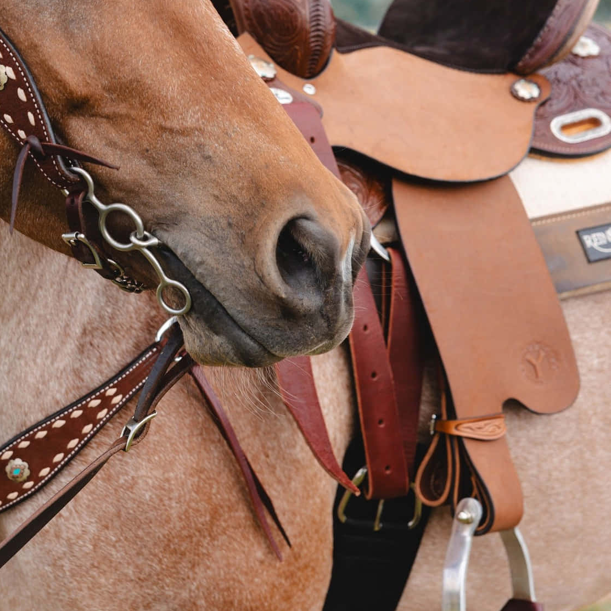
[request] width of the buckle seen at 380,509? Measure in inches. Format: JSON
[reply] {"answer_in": 3.3}
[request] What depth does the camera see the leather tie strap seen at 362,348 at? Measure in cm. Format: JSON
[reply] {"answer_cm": 130.9}
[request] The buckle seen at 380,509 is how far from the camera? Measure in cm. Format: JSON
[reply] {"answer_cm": 133.9}
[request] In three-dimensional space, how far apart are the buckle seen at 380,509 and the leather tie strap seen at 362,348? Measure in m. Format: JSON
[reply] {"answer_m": 0.176}
